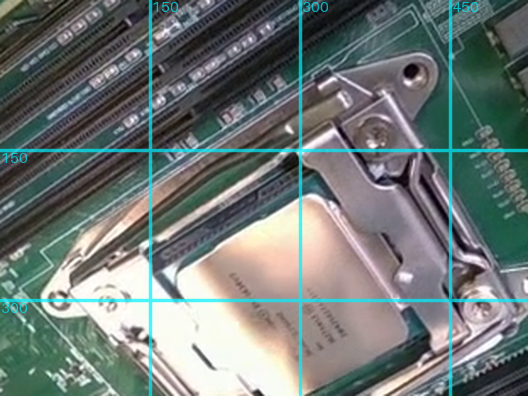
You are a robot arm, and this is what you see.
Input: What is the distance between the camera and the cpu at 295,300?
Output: Its depth is about 14.4cm.
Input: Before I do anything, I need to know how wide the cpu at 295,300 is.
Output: 4.2cm or so.
